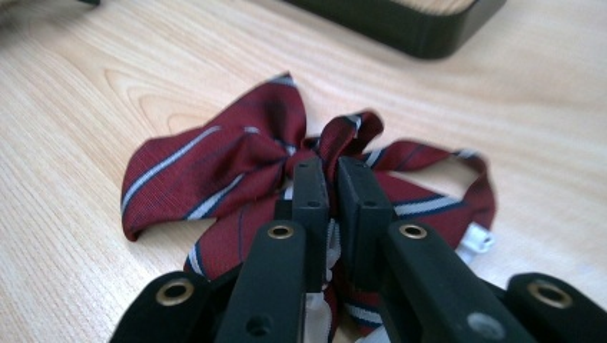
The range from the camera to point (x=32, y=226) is 152 mm.
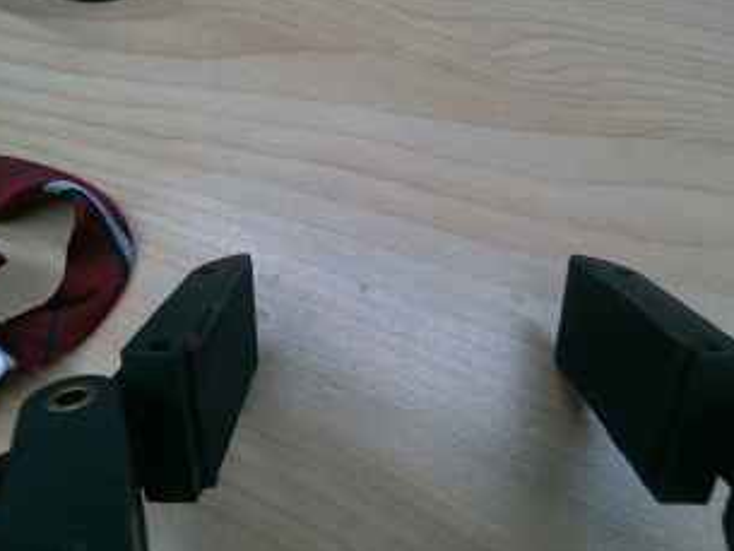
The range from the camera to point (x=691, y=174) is 131 mm.
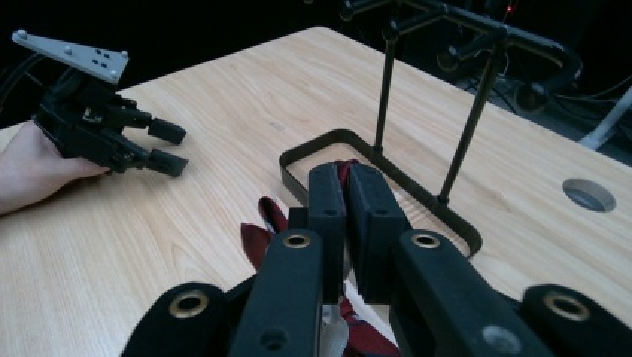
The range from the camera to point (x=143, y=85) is 511 mm.
